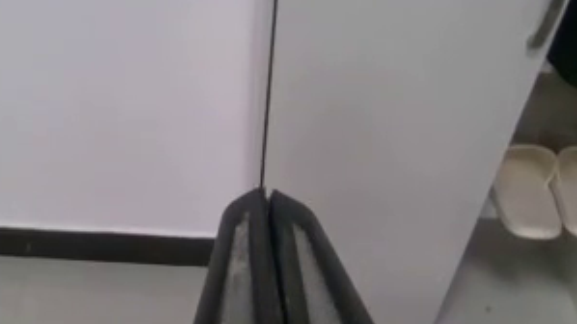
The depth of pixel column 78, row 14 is 76.0 centimetres.
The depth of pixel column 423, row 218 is 65.0 centimetres.
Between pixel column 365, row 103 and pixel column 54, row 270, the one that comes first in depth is pixel column 365, row 103.
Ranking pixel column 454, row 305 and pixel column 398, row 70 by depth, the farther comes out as pixel column 454, row 305.
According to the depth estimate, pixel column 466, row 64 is 53.8 centimetres from the camera.
